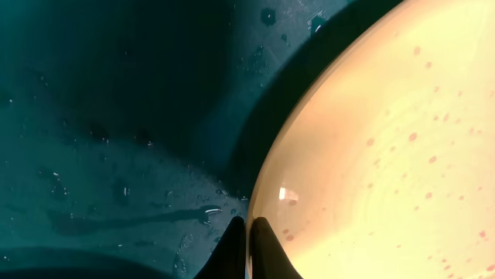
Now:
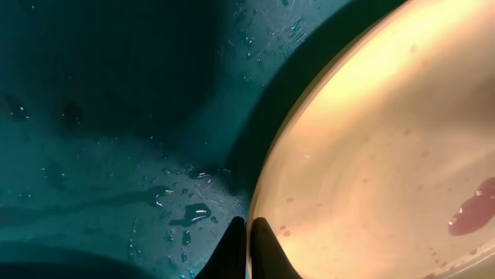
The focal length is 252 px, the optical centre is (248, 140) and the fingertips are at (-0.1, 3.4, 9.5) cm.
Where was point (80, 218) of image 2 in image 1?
[136, 231]
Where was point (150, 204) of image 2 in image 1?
[200, 222]
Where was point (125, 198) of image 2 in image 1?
[179, 215]
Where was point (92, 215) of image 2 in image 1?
[147, 228]
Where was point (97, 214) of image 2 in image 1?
[152, 228]
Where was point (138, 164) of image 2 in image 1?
[195, 185]
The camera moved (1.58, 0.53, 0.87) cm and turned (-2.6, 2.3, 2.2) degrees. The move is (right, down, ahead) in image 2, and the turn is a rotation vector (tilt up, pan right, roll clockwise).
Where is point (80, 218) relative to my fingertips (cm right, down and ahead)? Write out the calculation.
Match in image 1: (136, 231)
Lens distortion: small
Without the rotation = (136, 231) rotated by (2.6, -2.3, -2.2) degrees = (129, 224)
Parallax in x = 129 - 80 = 49 px
Pixels from centre = 129 - 248 = -119 px
Depth = (focal length × move right - pixels from centre × move ahead) / parallax = (252 × 1.58 - (-119) × 0.87) / 49 = (398.16 - (-103.53)) / 49 = 501.69 / 49 = 10.2 cm
Right of the camera = (x - centre x) × depth / focal length = (80 - 248) × 10.2 / 252 = -6.8 cm
Down from the camera = (y - centre y) × depth / focal length = (218 - 140) × 10.2 / 252 = 3.2 cm
From the fingertips = (right, down, depth) - fingertips = (-6.8, 3.2, 10.2) - (-0.1, 3.4, 9.5) = (-6.7, -0.2, 0.7) cm
If I closed now, would that point be between the fingertips? no
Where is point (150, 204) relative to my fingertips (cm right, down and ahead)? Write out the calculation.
Match in image 1: (200, 222)
Lens distortion: small
Without the rotation = (200, 222) rotated by (2.6, -2.3, -2.2) degrees = (193, 212)
Parallax in x = 193 - 150 = 43 px
Pixels from centre = 193 - 248 = -55 px
Depth = (focal length × move right - pixels from centre × move ahead) / parallax = (252 × 1.58 - (-55) × 0.87) / 43 = (398.16 - (-47.85)) / 43 = 446.01 / 43 = 10.4 cm
Right of the camera = (x - centre x) × depth / focal length = (150 - 248) × 10.4 / 252 = -4.0 cm
Down from the camera = (y - centre y) × depth / focal length = (204 - 140) × 10.4 / 252 = 2.6 cm
From the fingertips = (right, down, depth) - fingertips = (-4.0, 2.6, 10.4) - (-0.1, 3.4, 9.5) = (-3.9, -0.8, 0.9) cm
If I closed now, would that point be between the fingertips? maybe
